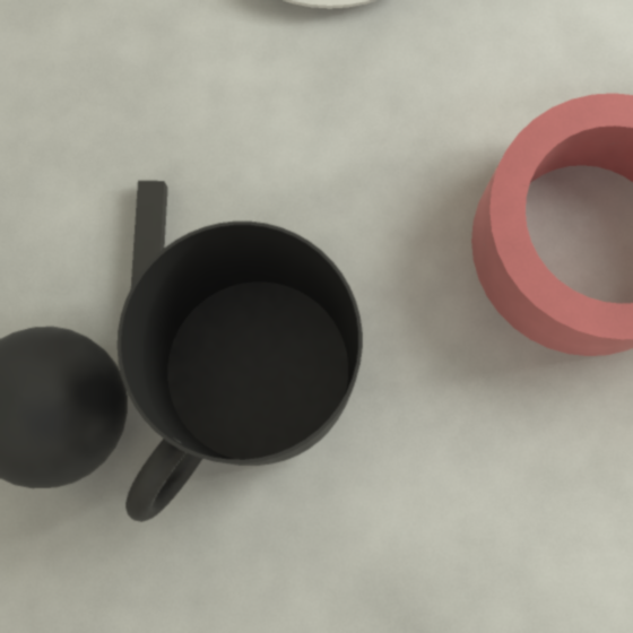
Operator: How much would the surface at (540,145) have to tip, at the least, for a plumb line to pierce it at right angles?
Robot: 0°
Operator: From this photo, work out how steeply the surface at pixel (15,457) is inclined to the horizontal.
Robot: 40°
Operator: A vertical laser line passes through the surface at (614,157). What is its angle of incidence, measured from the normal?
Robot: 90°
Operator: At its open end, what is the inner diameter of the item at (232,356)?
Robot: 8.5 cm
